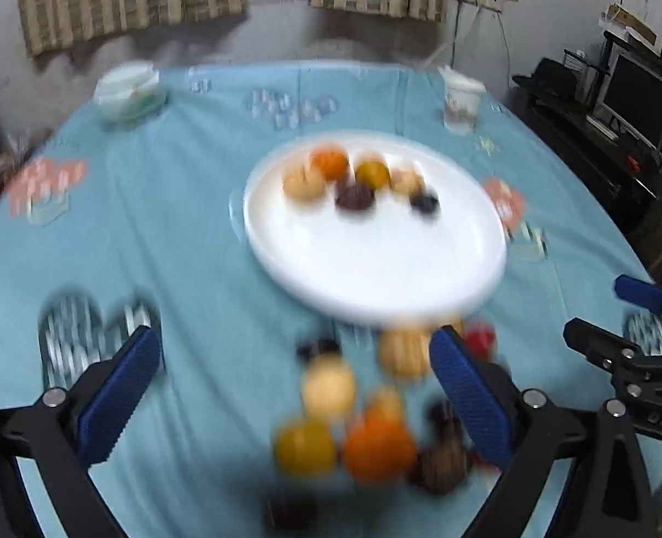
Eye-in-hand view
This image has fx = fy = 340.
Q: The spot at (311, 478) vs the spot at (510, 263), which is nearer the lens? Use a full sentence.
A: Of the spot at (311, 478) and the spot at (510, 263), the one in front from the camera's view is the spot at (311, 478).
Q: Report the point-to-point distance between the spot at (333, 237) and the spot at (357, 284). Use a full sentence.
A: The distance from the spot at (333, 237) to the spot at (357, 284) is 2.3 in.
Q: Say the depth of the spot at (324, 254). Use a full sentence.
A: The distance from the camera to the spot at (324, 254) comes out to 11.9 in.
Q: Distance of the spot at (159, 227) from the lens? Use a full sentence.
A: The range from the camera to the spot at (159, 227) is 12.2 in.
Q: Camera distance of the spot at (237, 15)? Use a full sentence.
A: In this image, the depth of the spot at (237, 15) is roughly 33.5 in.
